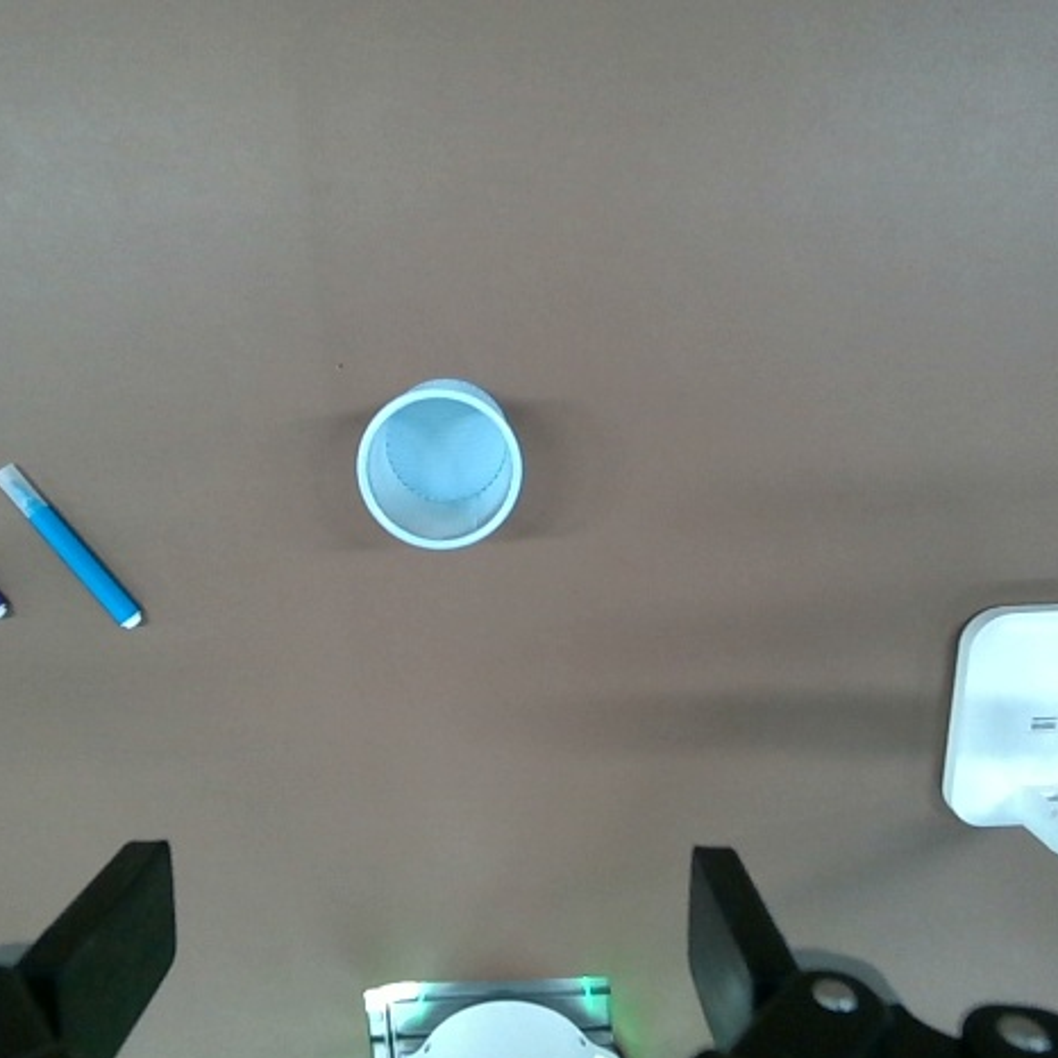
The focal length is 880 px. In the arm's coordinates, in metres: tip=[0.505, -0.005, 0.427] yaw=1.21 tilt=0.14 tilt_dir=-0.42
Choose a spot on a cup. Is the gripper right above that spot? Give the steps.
Cup: at (441, 466)
Going straight down, the gripper lands at: (481, 474)
Offset right in the image: about -0.026 m
Offset up in the image: about 0.005 m
Image right, in the arm's axes = (cos(yaw), sin(yaw)) = (cos(1.21), sin(1.21)) = (0.353, 0.936)
Image up, in the arm's axes = (-sin(yaw), cos(yaw)) = (-0.936, 0.353)
Move = offset right * image right + offset up * image up = -0.026 * (0.353, 0.936) + 0.005 * (-0.936, 0.353) = (-0.014, -0.023) m
New position = tip + move = (0.505, -0.005) + (-0.014, -0.023) = (0.491, -0.028) m
Length of the move = sqrt((-0.014)^2 + (-0.023)^2) = 0.027 m
Lined up (within 0.02 m)? 0.027 >= 0.02, so no
